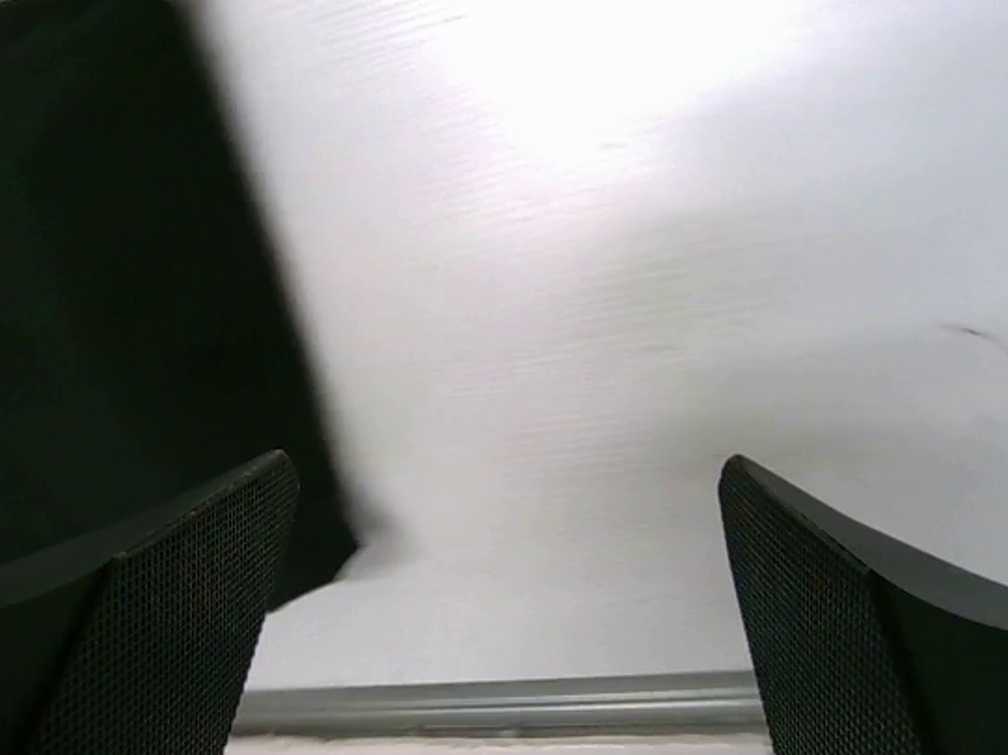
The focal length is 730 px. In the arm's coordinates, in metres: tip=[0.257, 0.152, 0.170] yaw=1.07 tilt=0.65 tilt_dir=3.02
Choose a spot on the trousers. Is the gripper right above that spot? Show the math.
Trousers: pixel (90, 267)
Going straight down, the gripper lands at: (626, 324)
Offset right in the image ~ -0.243 m
Offset up in the image ~ 0.015 m
Image right, in the arm's axes = (cos(yaw), sin(yaw)) = (cos(1.07), sin(1.07)) = (0.480, 0.877)
Image up, in the arm's axes = (-sin(yaw), cos(yaw)) = (-0.877, 0.480)
Move = offset right * image right + offset up * image up = -0.243 * (0.480, 0.877) + 0.015 * (-0.877, 0.480) = (-0.130, -0.206) m
Goal = tip + move = (0.257, 0.152) + (-0.130, -0.206) = (0.127, -0.054) m
Length of the move = sqrt((-0.130)**2 + (-0.206)**2) = 0.244 m
Lined up (within 0.02 m)? 0.244 >= 0.02, so no
